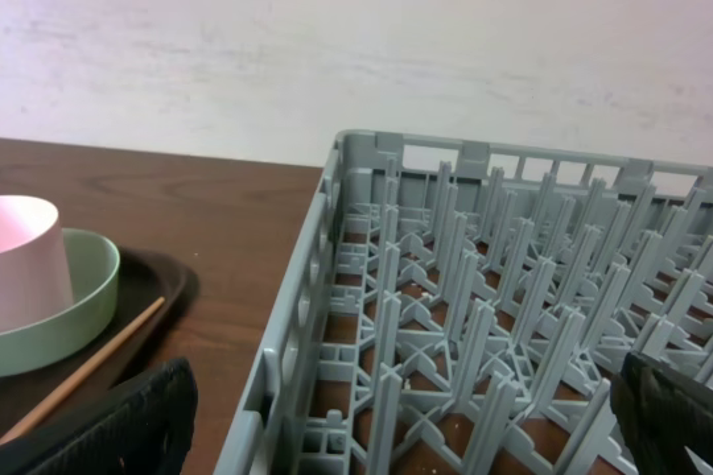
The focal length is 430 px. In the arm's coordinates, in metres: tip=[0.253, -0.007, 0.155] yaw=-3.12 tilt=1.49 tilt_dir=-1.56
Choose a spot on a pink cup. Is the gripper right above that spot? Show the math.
Pink cup: pixel (24, 272)
Where the gripper would land: below the image
Gap right in the image: about -0.212 m
Gap up in the image: about 0.138 m
Image right, in the arm's axes = (cos(yaw), sin(yaw)) = (cos(-3.12), sin(-3.12)) = (-1.000, -0.022)
Image up, in the arm's axes = (-sin(yaw), cos(yaw)) = (0.022, -1.000)
Move = gap right * image right + gap up * image up = -0.212 * (-1.000, -0.022) + 0.138 * (0.022, -1.000) = (0.215, -0.133) m
New position = tip + move = (0.253, -0.007) + (0.215, -0.133) = (0.468, -0.140) m
Distance to move = sqrt(0.215^2 + (-0.133)^2) = 0.253 m
Lined up (within 0.02 m)? 0.253 >= 0.02, so no
